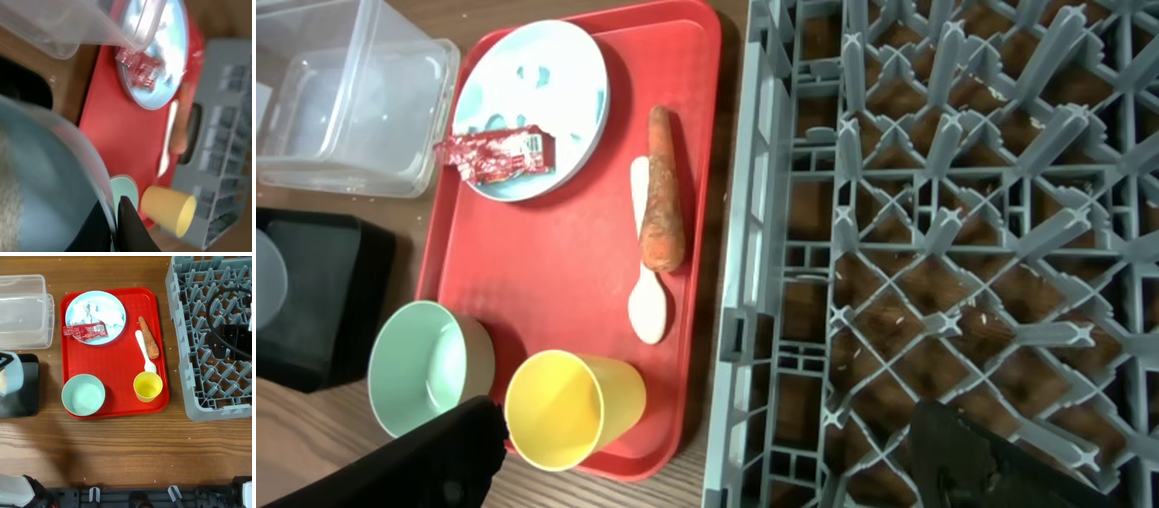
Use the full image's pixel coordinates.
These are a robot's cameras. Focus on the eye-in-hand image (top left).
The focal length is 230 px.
The camera is separated from the surface at 153,195 by 42 cm.
From where the picture was taken, the surface at 169,215 is about 39 cm away.
Looking at the surface at 25,133 and the surface at 94,128, what sits nearer the lens is the surface at 25,133.
The surface at 25,133 and the surface at 146,100 sit about 27 cm from each other.
